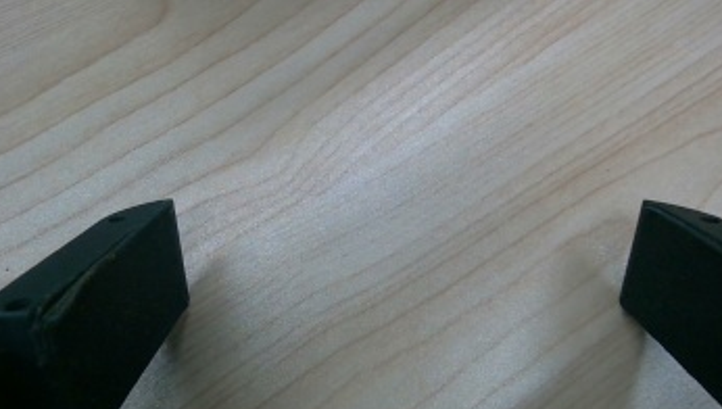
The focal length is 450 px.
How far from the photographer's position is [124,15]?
0.576 feet

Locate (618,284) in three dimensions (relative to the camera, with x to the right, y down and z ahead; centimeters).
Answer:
(7.3, 2.3, 12.6)

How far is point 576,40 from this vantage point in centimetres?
17.1

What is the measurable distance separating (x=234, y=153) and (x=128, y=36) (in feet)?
0.23

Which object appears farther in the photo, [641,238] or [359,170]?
[359,170]

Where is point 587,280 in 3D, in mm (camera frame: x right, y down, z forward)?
(64, 22, 127)

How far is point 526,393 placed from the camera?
0.11 meters

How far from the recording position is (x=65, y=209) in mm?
137

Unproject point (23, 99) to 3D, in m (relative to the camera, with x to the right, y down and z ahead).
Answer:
(-0.115, -0.036, 0.156)

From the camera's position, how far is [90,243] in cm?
7.5

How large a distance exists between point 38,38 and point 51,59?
0.039 ft

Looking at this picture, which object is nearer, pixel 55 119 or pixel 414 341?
pixel 414 341

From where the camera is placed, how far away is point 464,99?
158 mm

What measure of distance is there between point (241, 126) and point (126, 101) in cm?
4.2

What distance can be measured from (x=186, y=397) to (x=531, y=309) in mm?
94

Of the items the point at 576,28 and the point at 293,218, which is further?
the point at 576,28

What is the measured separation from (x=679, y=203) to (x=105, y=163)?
0.594 ft

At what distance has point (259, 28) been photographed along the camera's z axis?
6.80 inches

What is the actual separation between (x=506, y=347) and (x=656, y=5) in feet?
0.51

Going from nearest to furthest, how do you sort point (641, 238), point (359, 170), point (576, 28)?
point (641, 238), point (359, 170), point (576, 28)

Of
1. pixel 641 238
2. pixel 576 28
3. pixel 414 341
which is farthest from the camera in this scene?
pixel 576 28

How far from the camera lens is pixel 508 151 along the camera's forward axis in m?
0.15

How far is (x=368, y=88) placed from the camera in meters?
0.16
